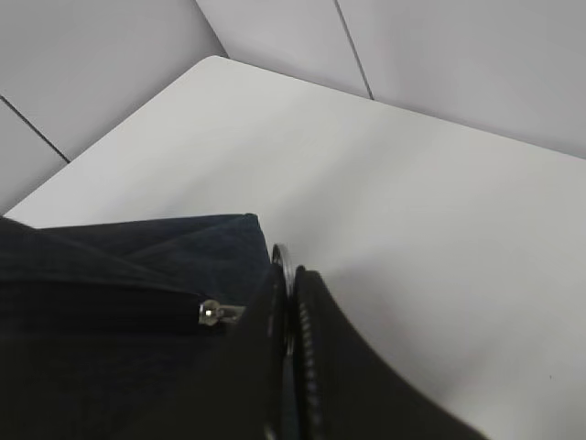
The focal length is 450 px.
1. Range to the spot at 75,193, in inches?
25.0
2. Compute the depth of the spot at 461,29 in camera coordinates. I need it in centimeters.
31.8
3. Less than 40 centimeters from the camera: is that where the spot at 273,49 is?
No
